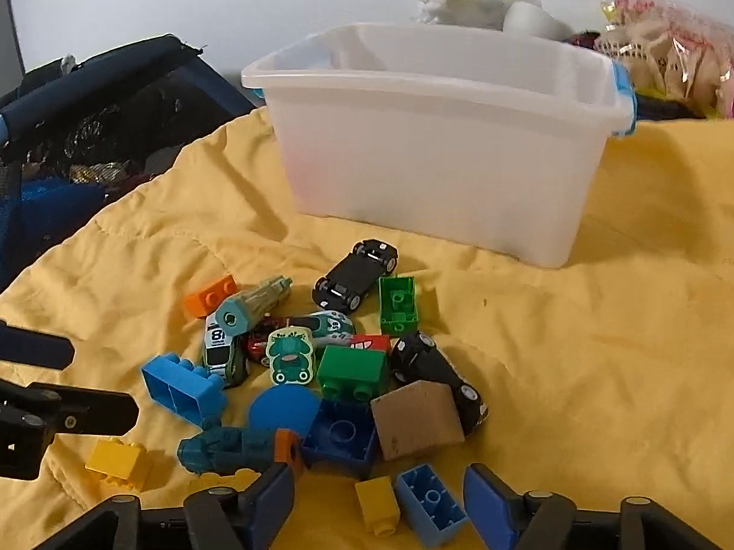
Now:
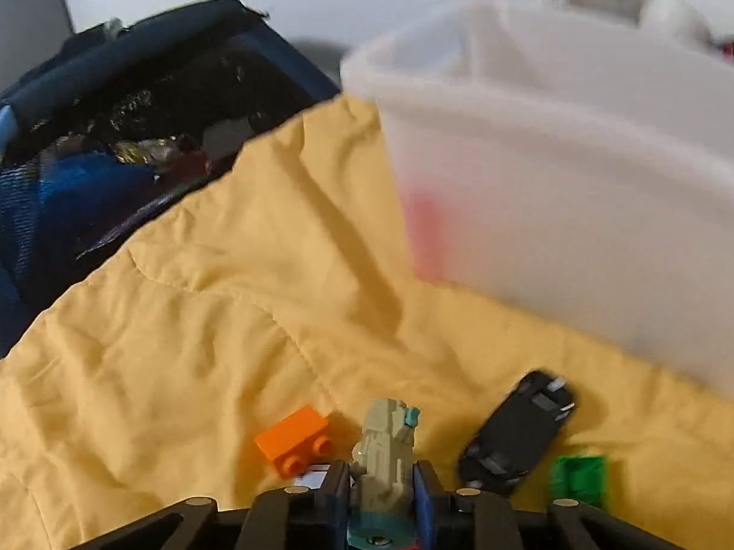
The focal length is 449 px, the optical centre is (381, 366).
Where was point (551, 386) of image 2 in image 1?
[379, 248]
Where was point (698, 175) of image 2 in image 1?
[435, 89]
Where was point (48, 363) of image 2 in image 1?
[34, 292]
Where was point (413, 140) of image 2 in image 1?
[285, 112]
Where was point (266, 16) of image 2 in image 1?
[200, 52]
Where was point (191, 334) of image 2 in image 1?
[142, 258]
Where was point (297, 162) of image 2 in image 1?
[220, 155]
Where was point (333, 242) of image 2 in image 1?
[242, 195]
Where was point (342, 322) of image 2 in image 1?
[244, 231]
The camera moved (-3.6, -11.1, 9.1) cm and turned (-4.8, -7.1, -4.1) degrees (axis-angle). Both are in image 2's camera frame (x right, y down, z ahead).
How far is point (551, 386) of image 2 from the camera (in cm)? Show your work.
Same point in image 1: (379, 248)
Lens distortion: too large to triangulate
Depth ≈ 19.0 cm
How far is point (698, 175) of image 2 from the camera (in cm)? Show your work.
Same point in image 1: (435, 89)
Lens distortion: too large to triangulate
Depth ≈ 11.1 cm
